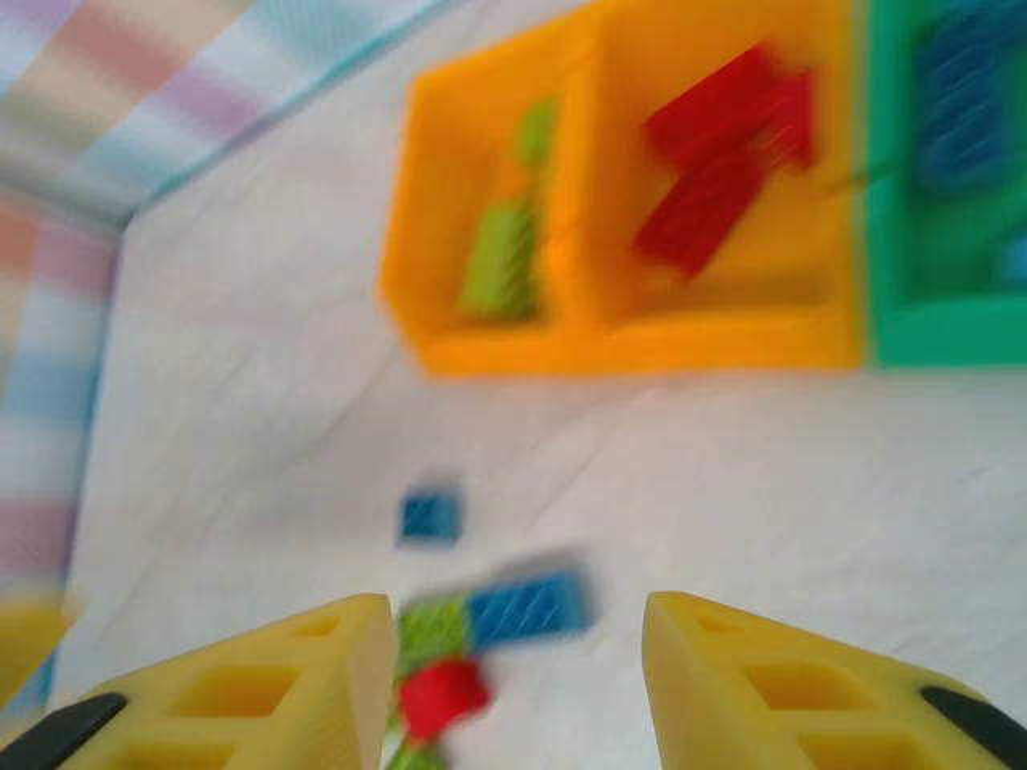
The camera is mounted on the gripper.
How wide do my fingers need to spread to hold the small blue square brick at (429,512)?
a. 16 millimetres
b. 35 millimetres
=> b
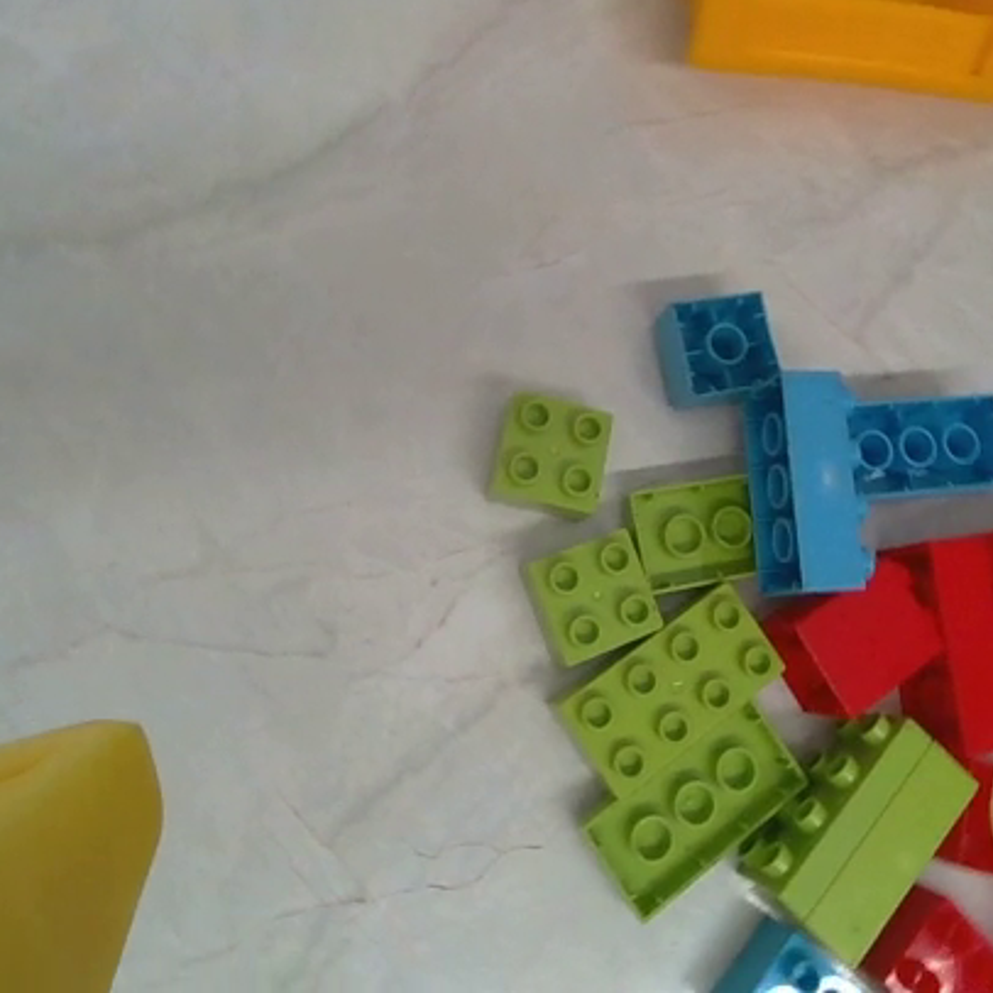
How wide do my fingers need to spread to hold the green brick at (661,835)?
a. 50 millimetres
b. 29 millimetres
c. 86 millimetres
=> b
